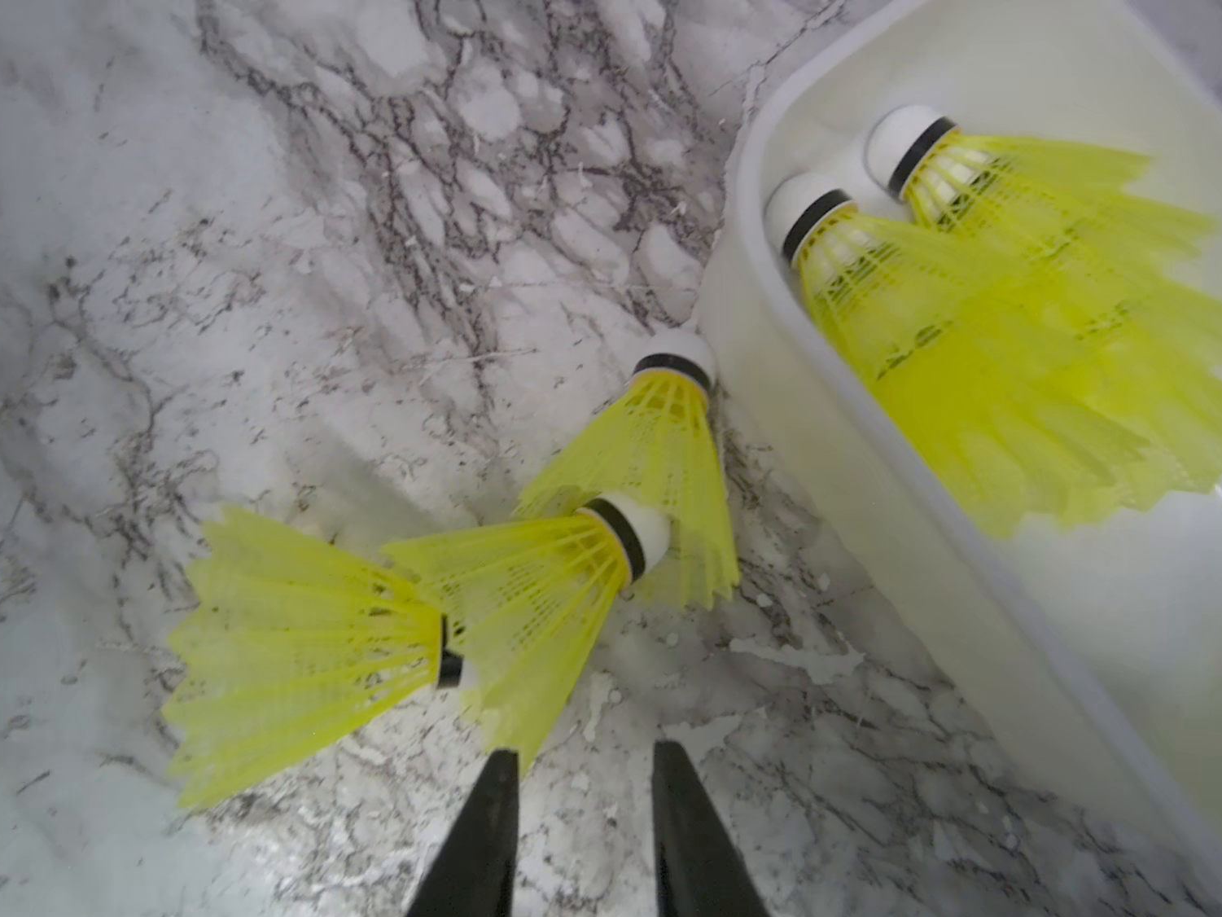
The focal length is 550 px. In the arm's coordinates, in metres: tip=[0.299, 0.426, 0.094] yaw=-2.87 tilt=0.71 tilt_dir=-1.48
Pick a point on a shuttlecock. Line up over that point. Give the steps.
Shuttlecock: pixel (523, 585)
Going straight down, the gripper lands at: (559, 734)
Offset right in the picture ≈ -0.010 m
Offset up in the picture ≈ 0.034 m
Picture right, in the arm's axes = (cos(yaw), sin(yaw)) = (cos(-2.87), sin(-2.87)) = (-0.963, -0.268)
Picture up, in the arm's axes = (-sin(yaw), cos(yaw)) = (0.268, -0.963)
Move = offset right × picture right + offset up × picture up = -0.010 × (-0.963, -0.268) + 0.034 × (0.268, -0.963) = (0.019, -0.030) m
New position = tip + move = (0.299, 0.426) + (0.019, -0.030) = (0.318, 0.396) m
Length of the move = √(0.019² + (-0.030)²) = 0.036 m
Lined up before the move (within 0.02 m)? 0.036 ≥ 0.02, so no
